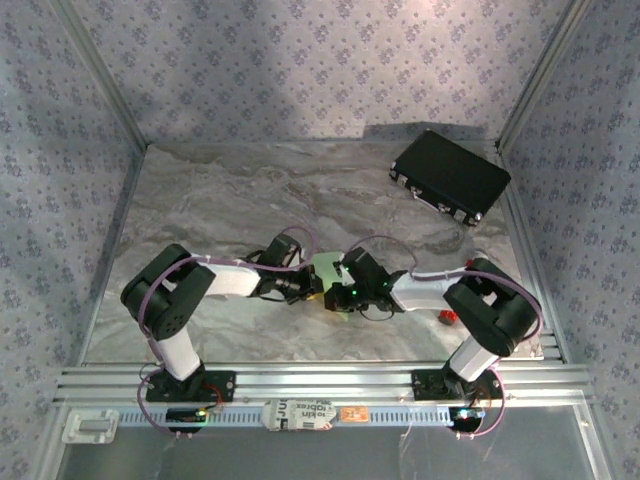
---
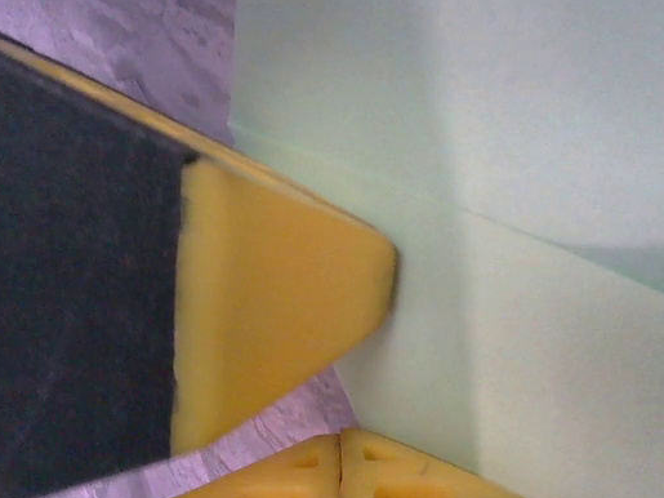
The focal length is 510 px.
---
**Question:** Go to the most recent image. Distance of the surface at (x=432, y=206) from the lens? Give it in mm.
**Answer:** The surface at (x=432, y=206) appears at a camera distance of 78 millimetres.

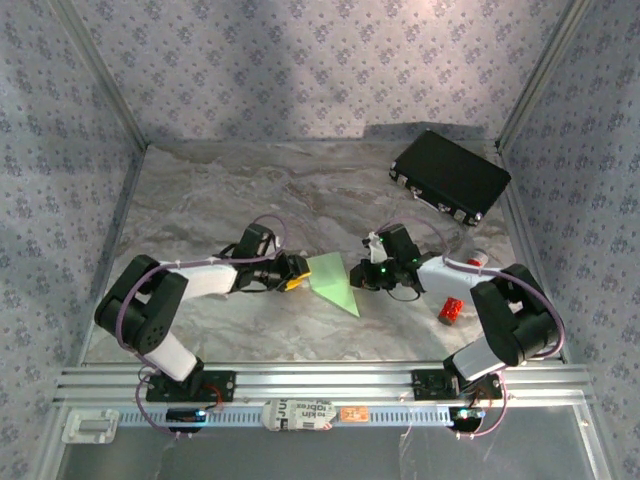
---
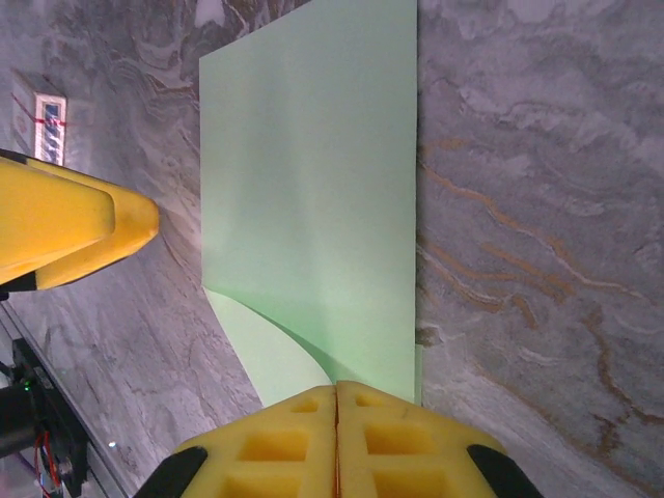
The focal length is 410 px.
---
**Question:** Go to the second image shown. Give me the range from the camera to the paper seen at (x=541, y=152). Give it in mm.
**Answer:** The paper seen at (x=541, y=152) appears at a camera distance of 67 millimetres.

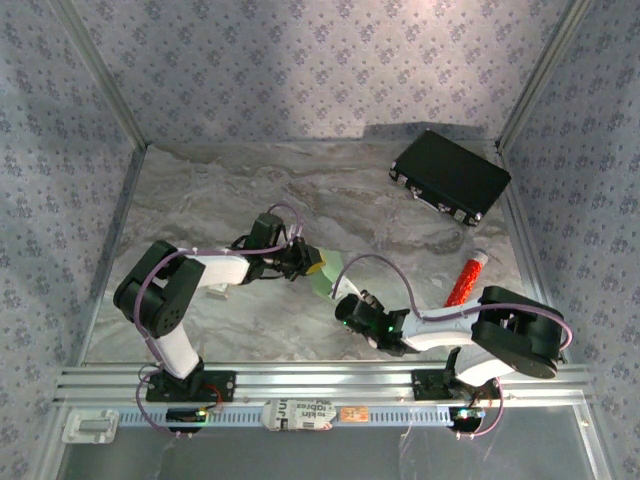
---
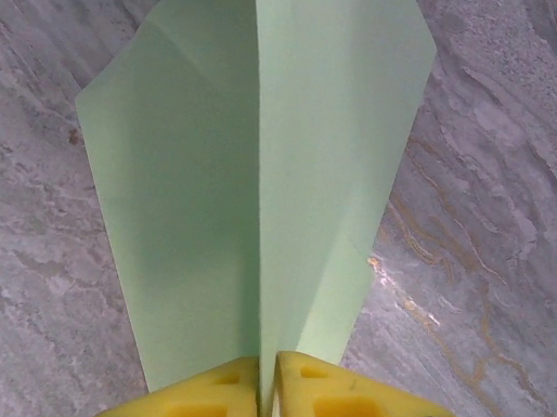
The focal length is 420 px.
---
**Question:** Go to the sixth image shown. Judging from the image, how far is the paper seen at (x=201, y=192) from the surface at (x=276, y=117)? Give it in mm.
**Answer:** In the real scene, the paper seen at (x=201, y=192) and the surface at (x=276, y=117) are separated by 37 millimetres, point to point.

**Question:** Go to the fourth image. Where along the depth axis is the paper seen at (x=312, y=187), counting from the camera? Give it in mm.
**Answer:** From the lens, the paper seen at (x=312, y=187) is about 135 millimetres away.

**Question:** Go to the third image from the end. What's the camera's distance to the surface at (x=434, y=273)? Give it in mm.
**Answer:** From where the picture was taken, the surface at (x=434, y=273) is about 110 millimetres away.

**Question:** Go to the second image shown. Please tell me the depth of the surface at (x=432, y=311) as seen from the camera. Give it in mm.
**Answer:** From the lens, the surface at (x=432, y=311) is about 80 millimetres away.

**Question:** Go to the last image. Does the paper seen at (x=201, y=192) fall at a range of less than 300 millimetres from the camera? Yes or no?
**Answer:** yes

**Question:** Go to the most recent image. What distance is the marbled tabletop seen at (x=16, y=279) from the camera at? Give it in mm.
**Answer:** The marbled tabletop seen at (x=16, y=279) appears at a camera distance of 99 millimetres.

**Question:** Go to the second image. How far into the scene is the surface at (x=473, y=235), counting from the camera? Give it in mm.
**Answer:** The z-distance from the camera to the surface at (x=473, y=235) is 74 millimetres.

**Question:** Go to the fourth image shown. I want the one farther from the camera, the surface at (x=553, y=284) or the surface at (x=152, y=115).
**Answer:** Looking at the surface at (x=553, y=284) and the surface at (x=152, y=115), the one further back is the surface at (x=152, y=115).

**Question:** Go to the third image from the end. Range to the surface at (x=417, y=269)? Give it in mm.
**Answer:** The photo places the surface at (x=417, y=269) at a depth of 114 millimetres.

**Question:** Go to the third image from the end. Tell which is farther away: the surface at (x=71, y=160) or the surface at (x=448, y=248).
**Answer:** Given the surface at (x=71, y=160) and the surface at (x=448, y=248), the farther one from the lens is the surface at (x=71, y=160).

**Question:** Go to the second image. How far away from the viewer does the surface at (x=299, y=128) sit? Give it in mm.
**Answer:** Along the camera's viewing axis, the surface at (x=299, y=128) is 93 millimetres out.

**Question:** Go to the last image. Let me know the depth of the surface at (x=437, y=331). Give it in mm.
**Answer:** Measured from the camera, the surface at (x=437, y=331) is 129 millimetres away.

